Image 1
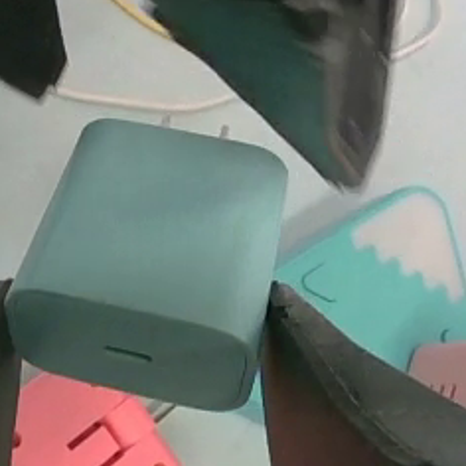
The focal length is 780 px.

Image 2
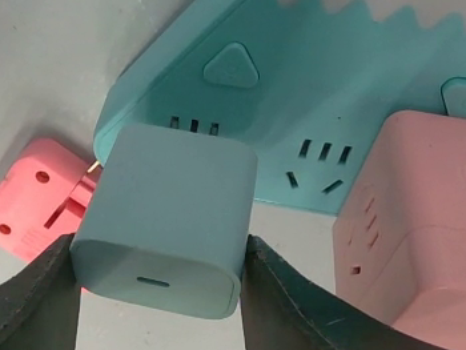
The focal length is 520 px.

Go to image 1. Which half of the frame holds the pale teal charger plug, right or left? left
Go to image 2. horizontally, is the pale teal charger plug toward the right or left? left
